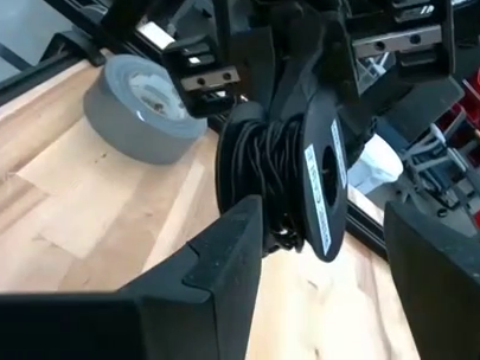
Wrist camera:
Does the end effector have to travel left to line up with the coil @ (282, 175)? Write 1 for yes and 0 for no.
1

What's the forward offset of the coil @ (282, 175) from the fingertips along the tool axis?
Something like 1.0in.

